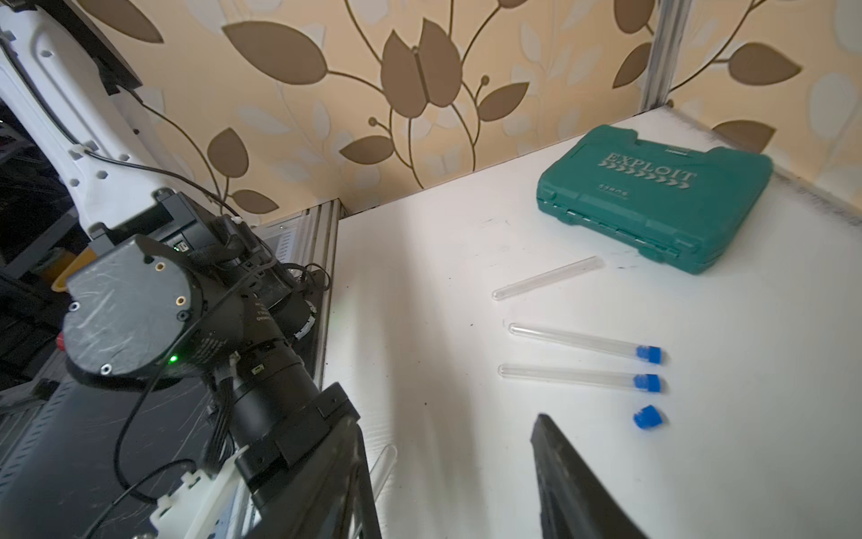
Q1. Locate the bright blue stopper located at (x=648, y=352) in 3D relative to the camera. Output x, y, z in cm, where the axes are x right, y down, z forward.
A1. 22.4, 8.9, 32.3

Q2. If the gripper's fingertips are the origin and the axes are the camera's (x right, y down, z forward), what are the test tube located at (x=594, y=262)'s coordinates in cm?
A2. 21.4, -5.1, 32.0

